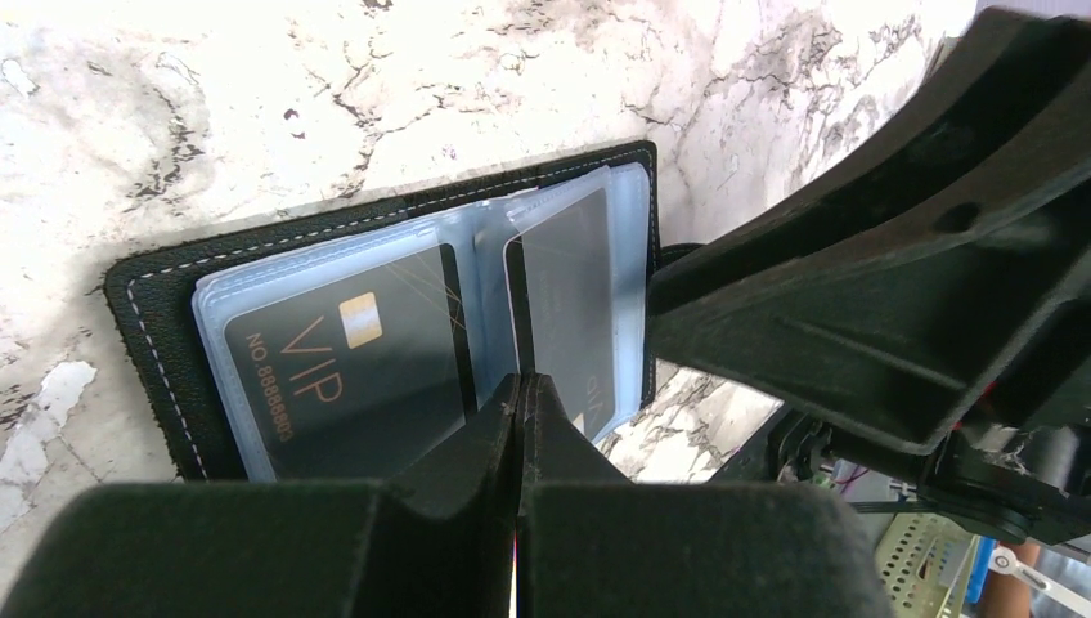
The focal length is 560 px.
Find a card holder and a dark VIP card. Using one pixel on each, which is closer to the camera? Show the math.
Card holder: pixel (153, 280), depth ≈ 9.7 cm
Dark VIP card: pixel (350, 354), depth ≈ 12.2 cm
Depths: 9.7 < 12.2
Answer: card holder
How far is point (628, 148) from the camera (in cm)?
18.3
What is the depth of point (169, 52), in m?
0.095
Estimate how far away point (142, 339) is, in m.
0.097
